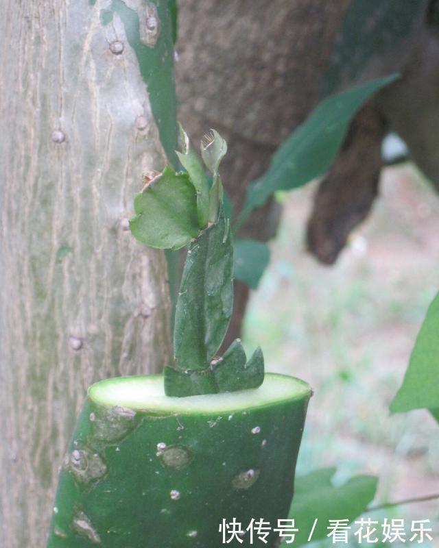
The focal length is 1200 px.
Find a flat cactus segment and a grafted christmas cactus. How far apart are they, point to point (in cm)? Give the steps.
Flat cactus segment: at (205, 297), depth ≈ 29.2 cm
Grafted christmas cactus: at (202, 272), depth ≈ 28.9 cm
Gap across the image ≈ 0.6 cm
Depth gap = 29.2 - 28.9 = 0.3 cm
Straight-line distance = √(gap across the image² + depth gap²) = √(0.6² + 0.3²) = 0.7 cm
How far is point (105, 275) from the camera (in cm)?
35.1
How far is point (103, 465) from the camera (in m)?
0.301
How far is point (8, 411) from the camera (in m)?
0.370
